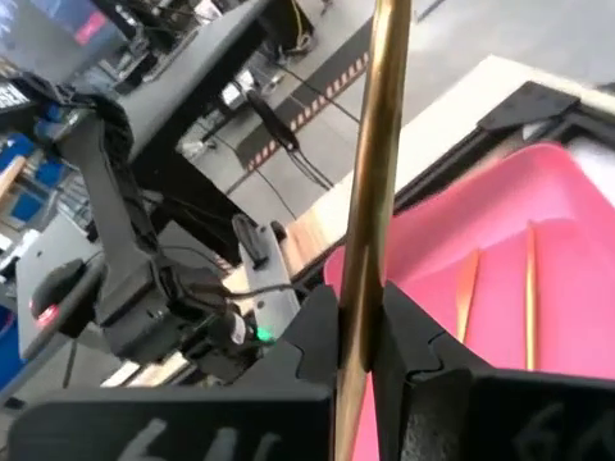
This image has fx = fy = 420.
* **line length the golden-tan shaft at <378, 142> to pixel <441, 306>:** 27.2 cm
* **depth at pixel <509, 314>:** 29.1 cm
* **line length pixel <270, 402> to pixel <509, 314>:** 29.8 cm
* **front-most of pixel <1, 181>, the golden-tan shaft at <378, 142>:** the golden-tan shaft at <378, 142>
